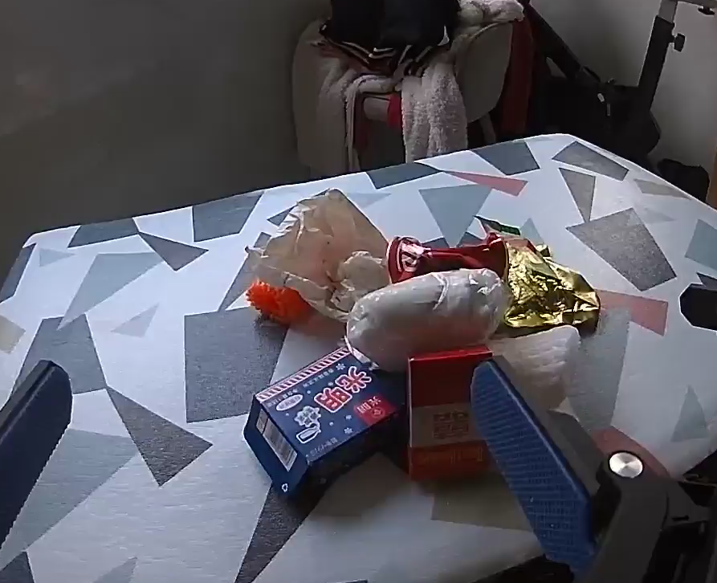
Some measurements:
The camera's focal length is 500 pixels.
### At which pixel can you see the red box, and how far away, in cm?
column 447, row 409, 31.9cm

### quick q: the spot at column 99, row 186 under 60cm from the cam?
No

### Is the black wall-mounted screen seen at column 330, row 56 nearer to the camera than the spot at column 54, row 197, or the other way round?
No black wall-mounted screen in view

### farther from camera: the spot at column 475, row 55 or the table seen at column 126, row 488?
spot at column 475, row 55

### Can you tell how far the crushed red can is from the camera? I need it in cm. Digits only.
37.7

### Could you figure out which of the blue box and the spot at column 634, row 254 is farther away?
spot at column 634, row 254

